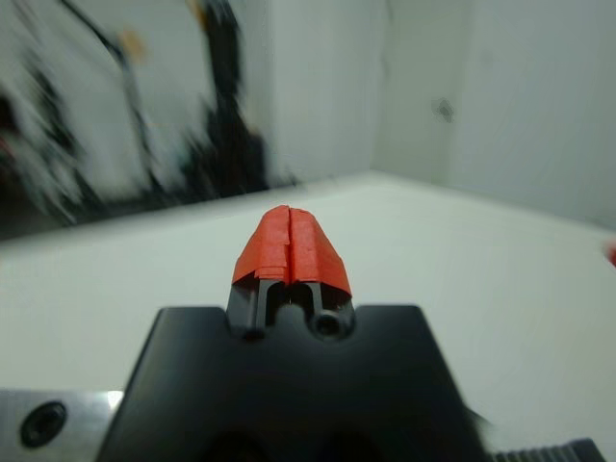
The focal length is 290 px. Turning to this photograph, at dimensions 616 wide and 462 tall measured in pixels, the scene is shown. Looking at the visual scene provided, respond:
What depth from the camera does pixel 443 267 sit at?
1.521ft

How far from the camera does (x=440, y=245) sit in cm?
53.9

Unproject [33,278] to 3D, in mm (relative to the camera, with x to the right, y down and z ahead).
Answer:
(-353, 50, 394)

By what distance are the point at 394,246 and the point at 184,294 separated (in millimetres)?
368

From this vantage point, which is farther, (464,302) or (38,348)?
(464,302)

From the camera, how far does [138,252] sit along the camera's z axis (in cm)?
48.1

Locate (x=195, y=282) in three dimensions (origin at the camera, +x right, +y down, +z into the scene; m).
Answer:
(-0.131, 0.056, 0.406)

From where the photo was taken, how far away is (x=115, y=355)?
0.927 ft

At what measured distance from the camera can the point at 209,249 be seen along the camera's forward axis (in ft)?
1.64

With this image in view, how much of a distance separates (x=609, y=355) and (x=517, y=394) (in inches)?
5.43

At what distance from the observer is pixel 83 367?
0.27 metres

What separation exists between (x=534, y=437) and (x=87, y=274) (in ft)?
1.73

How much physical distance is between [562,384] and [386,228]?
1.309ft

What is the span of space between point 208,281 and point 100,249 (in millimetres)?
219

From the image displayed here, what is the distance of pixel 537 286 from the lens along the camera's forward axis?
16.24 inches

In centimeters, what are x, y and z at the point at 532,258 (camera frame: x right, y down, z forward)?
(42.3, 2.8, 50.0)

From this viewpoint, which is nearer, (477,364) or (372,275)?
(477,364)

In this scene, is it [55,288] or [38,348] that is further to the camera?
[55,288]

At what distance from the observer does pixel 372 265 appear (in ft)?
1.52

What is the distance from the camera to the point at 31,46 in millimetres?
2212

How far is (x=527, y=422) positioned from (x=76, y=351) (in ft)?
1.33
